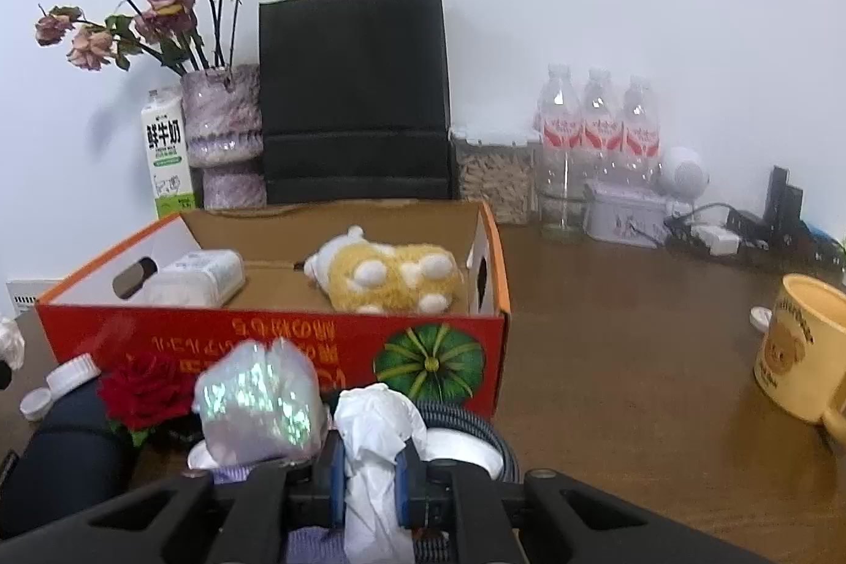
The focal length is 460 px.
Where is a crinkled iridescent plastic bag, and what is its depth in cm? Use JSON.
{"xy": [259, 406], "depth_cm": 18.6}
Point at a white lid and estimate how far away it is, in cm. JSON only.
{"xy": [78, 371], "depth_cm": 25.5}
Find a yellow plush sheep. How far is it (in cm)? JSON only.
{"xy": [365, 276], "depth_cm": 32.4}
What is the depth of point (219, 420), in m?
0.184
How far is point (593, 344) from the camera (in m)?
0.319
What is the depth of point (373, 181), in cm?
58.0
